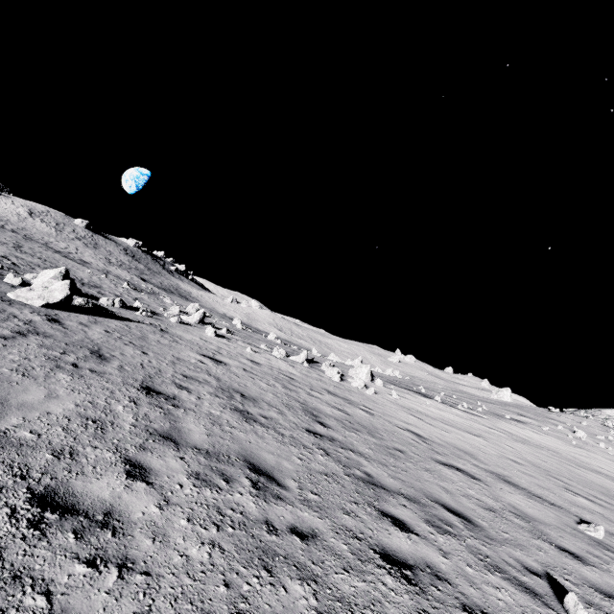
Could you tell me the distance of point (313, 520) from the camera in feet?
14.3

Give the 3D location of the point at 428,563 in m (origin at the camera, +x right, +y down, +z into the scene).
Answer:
(1.69, 3.58, 4.28)

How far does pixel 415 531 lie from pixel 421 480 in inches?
102

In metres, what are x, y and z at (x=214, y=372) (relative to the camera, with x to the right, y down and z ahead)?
(-3.27, 2.32, 10.84)

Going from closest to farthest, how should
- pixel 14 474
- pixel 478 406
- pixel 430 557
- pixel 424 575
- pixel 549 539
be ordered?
pixel 14 474, pixel 424 575, pixel 430 557, pixel 549 539, pixel 478 406

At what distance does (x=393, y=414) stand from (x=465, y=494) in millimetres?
6213

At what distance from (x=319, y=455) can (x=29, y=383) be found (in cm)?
565

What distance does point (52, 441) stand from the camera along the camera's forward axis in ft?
13.3

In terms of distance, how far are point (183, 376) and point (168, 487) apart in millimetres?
5457

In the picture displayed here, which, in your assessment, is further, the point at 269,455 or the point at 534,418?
the point at 534,418

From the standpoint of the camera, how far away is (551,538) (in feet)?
21.3

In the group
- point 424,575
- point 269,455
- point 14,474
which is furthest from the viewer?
point 269,455

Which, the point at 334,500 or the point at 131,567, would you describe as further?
the point at 334,500

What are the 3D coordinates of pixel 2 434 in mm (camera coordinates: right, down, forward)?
(-3810, 1590, 3840)

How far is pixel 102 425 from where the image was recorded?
4.86 m

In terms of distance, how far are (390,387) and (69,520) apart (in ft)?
66.7

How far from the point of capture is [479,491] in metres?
7.82

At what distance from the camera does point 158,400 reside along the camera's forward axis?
21.9 feet

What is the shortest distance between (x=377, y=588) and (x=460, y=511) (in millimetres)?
3815

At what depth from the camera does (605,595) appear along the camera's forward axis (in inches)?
198

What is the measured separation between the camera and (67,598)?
232 centimetres

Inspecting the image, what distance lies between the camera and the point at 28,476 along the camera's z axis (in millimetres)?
3332

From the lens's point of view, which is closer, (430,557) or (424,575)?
(424,575)
